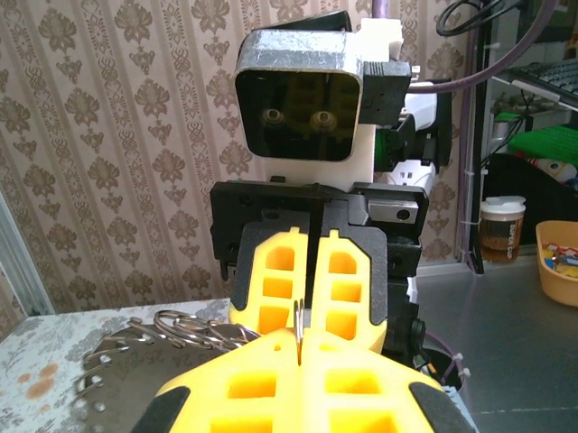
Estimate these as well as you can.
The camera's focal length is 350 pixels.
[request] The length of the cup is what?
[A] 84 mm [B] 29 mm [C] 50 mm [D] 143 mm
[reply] D
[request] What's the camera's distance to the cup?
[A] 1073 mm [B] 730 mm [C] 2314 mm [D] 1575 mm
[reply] B
